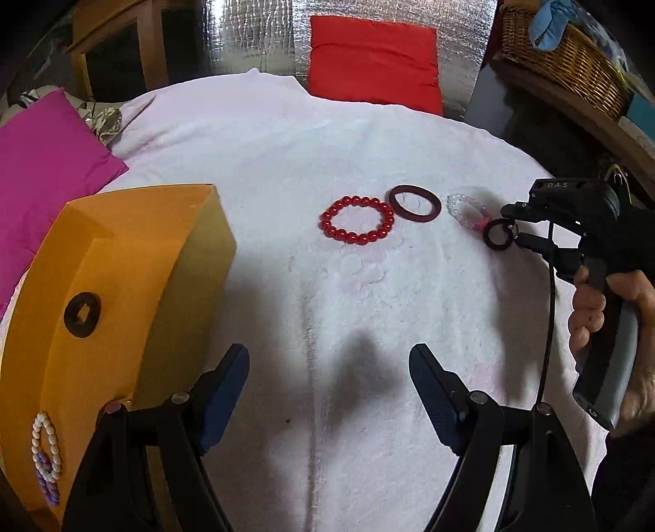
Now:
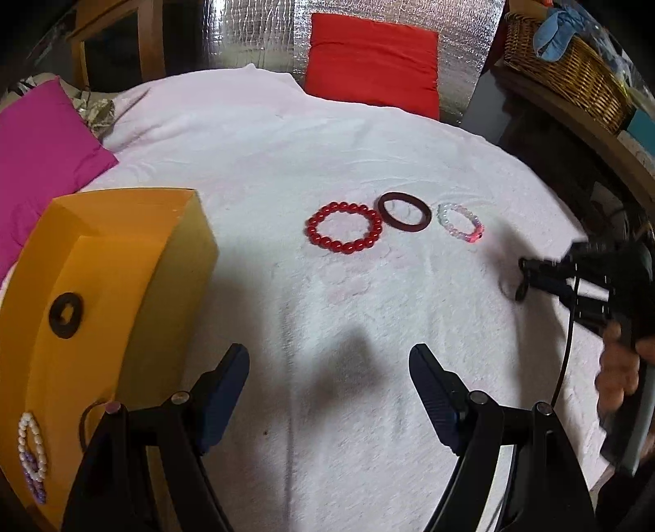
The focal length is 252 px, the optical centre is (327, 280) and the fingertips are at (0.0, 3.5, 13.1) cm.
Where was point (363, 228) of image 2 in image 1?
[376, 220]
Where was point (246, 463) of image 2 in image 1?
[266, 462]
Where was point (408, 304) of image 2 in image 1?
[423, 291]
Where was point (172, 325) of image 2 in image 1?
[192, 320]
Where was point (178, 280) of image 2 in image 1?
[197, 276]
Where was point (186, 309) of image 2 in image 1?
[205, 306]
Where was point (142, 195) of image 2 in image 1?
[157, 193]
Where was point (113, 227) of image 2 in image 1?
[128, 228]
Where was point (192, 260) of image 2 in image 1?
[210, 256]
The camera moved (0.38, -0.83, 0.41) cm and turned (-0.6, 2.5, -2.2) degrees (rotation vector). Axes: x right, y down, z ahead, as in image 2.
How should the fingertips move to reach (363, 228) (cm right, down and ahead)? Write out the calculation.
In image 1: (376, 220)
Lens distortion: small
Without the rotation = (376, 220) rotated by (0.6, -2.5, 2.2) degrees = (367, 219)
Shift in y = 219 - 228 = -9 px, too small to triangulate
Depth by eye ≈ 21.6 cm
Right of the camera ≈ 3.2 cm
Down from the camera ≈ -4.6 cm
Offset = (right, down, depth) - fingertips = (3.2, -4.6, 21.6) - (0.0, 3.5, 13.1) = (3.2, -8.1, 8.5) cm
If I closed now, would that point be between the fingertips? no
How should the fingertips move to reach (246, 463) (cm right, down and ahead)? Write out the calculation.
In image 1: (266, 462)
Lens distortion: too large to triangulate
Depth by eye ≈ 11.1 cm
Right of the camera ≈ -4.6 cm
Down from the camera ≈ 10.5 cm
Offset = (right, down, depth) - fingertips = (-4.6, 10.5, 11.1) - (0.0, 3.5, 13.1) = (-4.6, 7.0, -2.0) cm
If I closed now, would that point be between the fingertips? no
